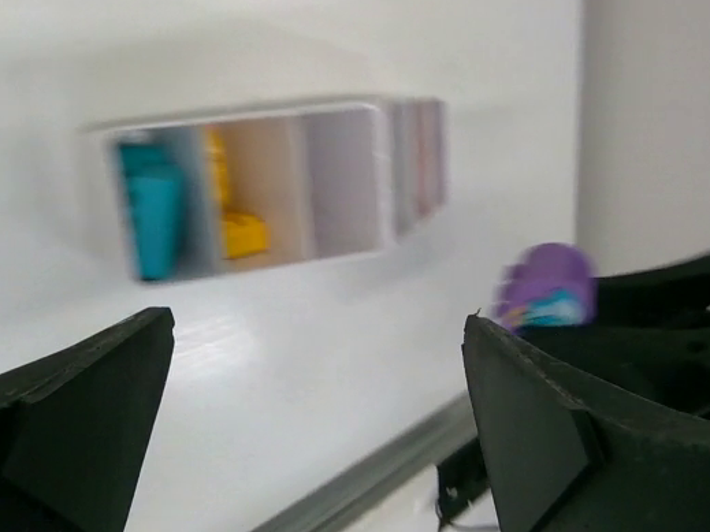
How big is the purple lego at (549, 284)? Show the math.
Physical span ≈ 4.8 cm
Opposite edges: (501, 289), (594, 281)
Span in pixels = √((594 − 501)² + (289 − 281)²) = 93 px
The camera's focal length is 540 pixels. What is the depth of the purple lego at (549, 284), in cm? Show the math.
Depth = focal length × physical span / span in pixels = 540 × 4.8 / 93 = 27.9 cm
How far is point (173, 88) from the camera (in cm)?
38.0
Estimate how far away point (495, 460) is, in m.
0.118
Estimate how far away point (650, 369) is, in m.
0.262
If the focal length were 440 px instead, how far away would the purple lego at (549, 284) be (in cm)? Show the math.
Depth = focal length × physical span / span in pixels = 440 × 4.8 / 93 = 22.7 cm
